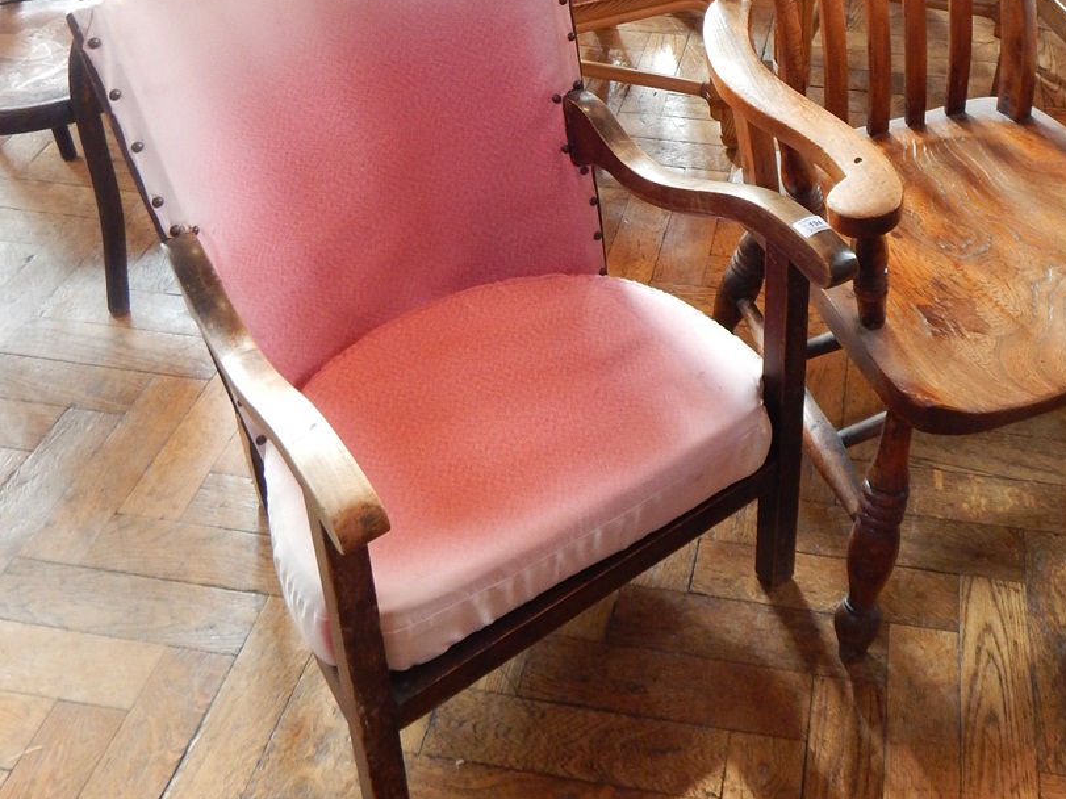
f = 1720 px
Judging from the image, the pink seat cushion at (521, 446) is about 46 cm long.
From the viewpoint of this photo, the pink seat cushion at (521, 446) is 154 cm away.
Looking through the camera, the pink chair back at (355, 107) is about 160 cm away.
